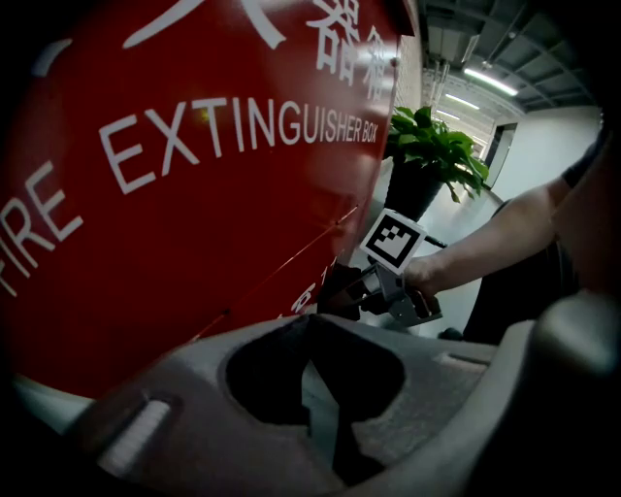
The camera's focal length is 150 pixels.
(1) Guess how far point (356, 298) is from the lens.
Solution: About 21.2cm.
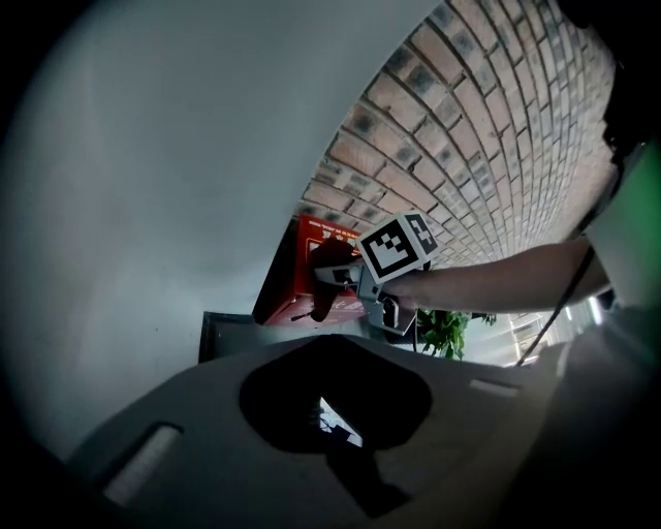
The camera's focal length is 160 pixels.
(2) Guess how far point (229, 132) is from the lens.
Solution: About 8.0cm.
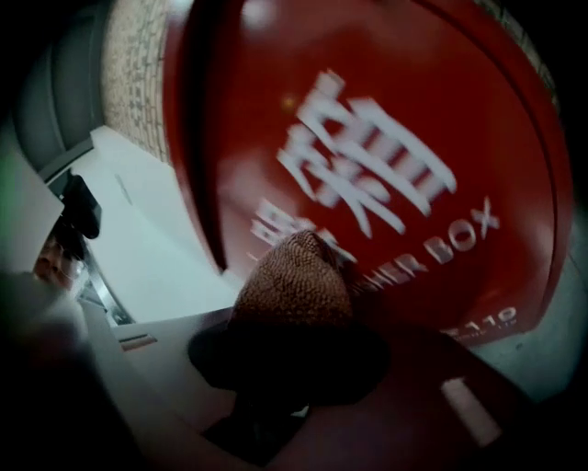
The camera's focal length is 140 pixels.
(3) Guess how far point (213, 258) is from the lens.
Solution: About 19.0cm.
